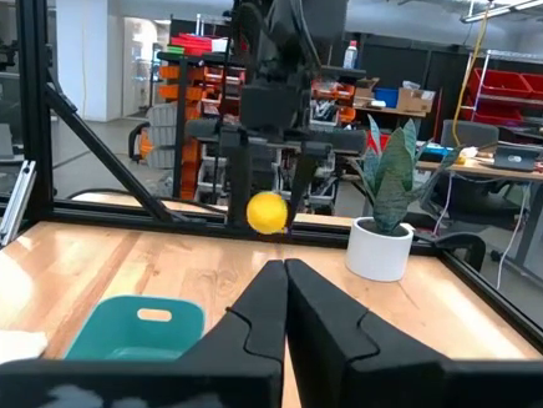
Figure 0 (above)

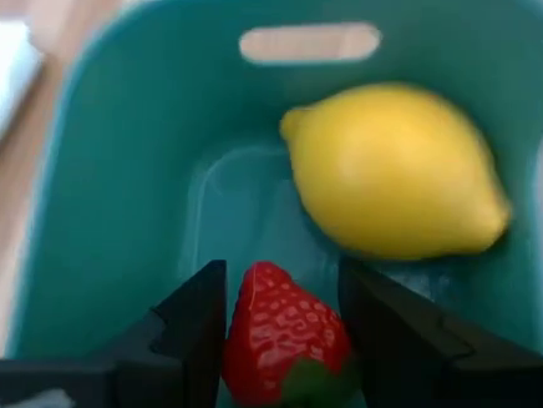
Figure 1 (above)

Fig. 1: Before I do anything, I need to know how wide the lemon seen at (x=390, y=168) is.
About 1.8 inches across.
